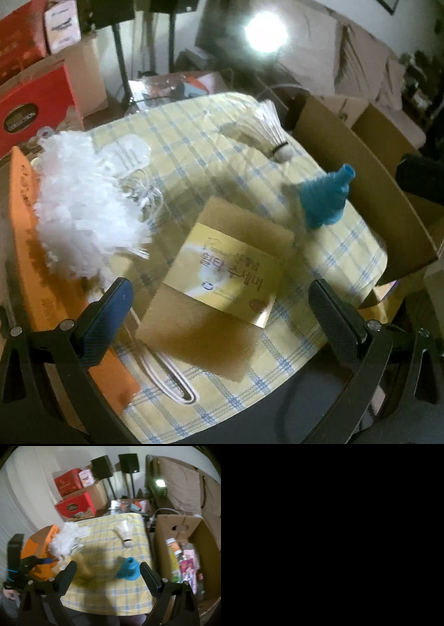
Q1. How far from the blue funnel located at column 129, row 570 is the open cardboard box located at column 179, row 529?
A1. About 31.0 cm, straight-line.

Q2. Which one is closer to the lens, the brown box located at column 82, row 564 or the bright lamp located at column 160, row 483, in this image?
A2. Closer: the brown box

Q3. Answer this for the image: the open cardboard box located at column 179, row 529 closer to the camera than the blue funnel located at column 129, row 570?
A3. no

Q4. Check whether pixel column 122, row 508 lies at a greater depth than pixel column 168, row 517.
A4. yes

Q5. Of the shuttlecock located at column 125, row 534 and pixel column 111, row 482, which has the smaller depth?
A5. Should be the shuttlecock located at column 125, row 534.

